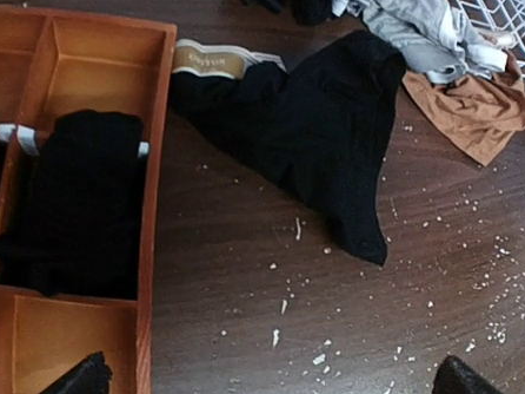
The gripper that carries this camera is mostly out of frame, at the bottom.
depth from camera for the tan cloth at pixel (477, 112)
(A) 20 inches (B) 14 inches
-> B
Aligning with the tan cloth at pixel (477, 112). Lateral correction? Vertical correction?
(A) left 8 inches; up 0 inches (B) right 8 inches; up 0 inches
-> B
